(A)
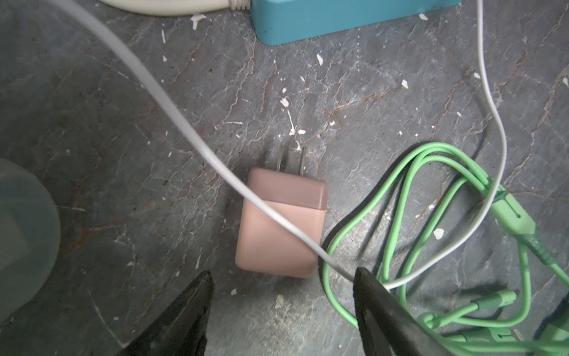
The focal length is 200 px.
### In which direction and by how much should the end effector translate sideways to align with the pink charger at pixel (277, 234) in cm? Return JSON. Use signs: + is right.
{"right_cm": -0.3}

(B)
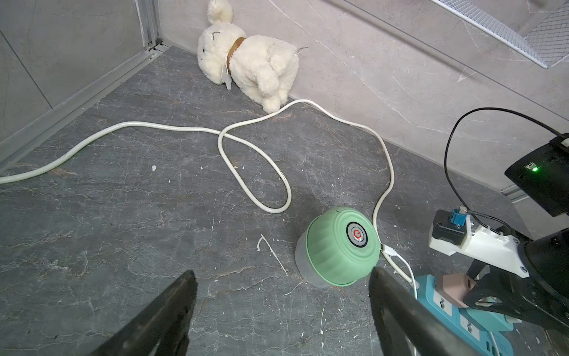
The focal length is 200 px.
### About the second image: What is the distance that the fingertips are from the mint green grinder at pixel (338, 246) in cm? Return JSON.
{"answer_cm": 15.1}

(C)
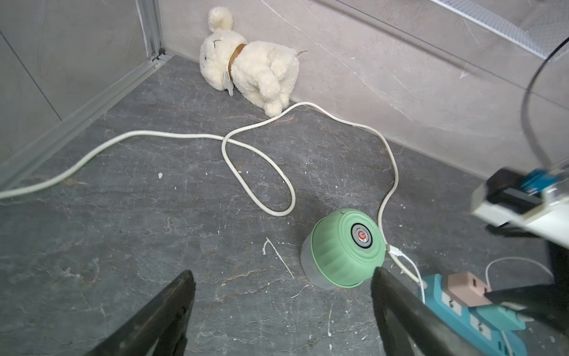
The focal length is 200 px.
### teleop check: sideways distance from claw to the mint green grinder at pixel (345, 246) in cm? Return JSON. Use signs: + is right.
{"right_cm": 7.1}

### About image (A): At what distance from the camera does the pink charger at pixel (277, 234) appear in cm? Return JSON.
{"answer_cm": 9.6}

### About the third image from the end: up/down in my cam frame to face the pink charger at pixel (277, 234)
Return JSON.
{"answer": "up"}

